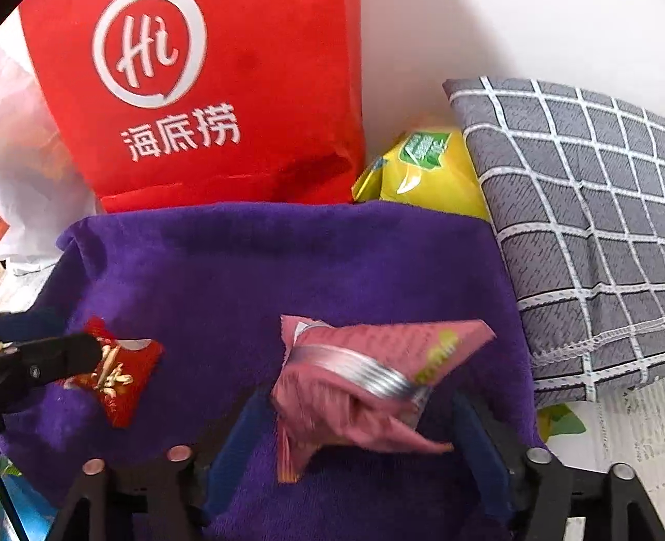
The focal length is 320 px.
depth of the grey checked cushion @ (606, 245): 6 in
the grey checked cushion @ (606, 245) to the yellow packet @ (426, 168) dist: 5 in
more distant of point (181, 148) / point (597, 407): Point (181, 148)
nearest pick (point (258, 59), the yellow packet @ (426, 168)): Point (258, 59)
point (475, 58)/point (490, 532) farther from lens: Point (475, 58)
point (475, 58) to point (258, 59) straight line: 7 in
